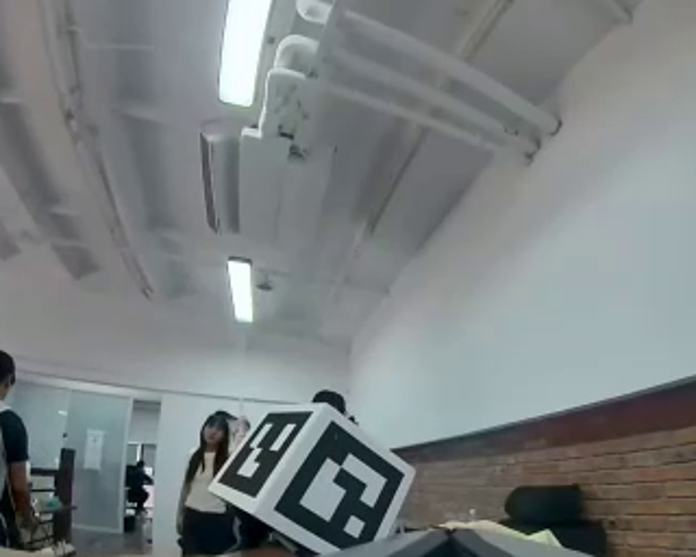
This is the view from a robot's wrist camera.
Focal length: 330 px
Report the depth value at the spot at (555, 207). Tell me briefly.
=> 4.5 feet or so.
Range to the spot at (681, 418)? Tell me briefly.
=> Depth: 2.0 feet.
The spot at (451, 423) is how far from the spot at (555, 207)? Tell me briefly.
=> Estimated: 4.5 feet.
